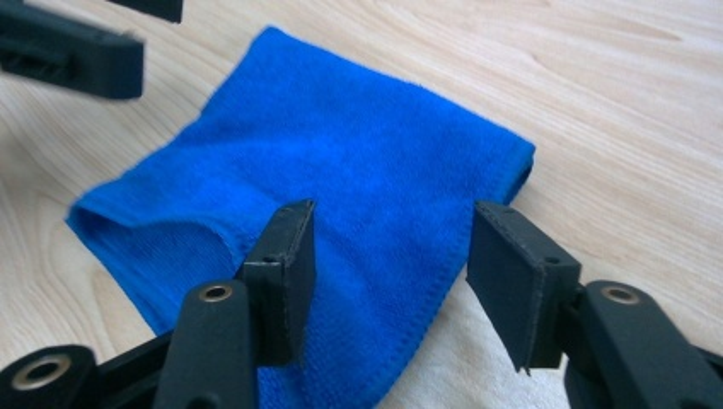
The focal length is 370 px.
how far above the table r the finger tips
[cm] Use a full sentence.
The tool tip's height over the table is 4.0 cm.
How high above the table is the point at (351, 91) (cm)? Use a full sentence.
Measured up from the table, the point at (351, 91) is at 2.5 cm.
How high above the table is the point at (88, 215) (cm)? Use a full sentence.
The point at (88, 215) is 1.7 cm above the table.
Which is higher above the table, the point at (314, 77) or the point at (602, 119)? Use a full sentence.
Of the point at (314, 77) and the point at (602, 119), the point at (314, 77) is higher.
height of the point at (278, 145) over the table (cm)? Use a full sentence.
Relative to the table, the height of the point at (278, 145) is 1.6 cm.
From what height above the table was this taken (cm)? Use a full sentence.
The lens's height over the table is 13.8 cm.
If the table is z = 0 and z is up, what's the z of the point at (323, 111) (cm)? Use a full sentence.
The point at (323, 111) is 2.1 cm above the table.
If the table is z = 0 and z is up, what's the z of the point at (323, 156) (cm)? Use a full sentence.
The point at (323, 156) is 1.6 cm above the table.
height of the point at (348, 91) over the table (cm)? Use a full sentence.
The point at (348, 91) is 2.5 cm above the table.
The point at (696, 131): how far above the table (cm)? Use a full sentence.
Relative to the table, the height of the point at (696, 131) is 0.0 cm.
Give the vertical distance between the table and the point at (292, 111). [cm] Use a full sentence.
Measured up from the table, the point at (292, 111) is at 2.0 cm.
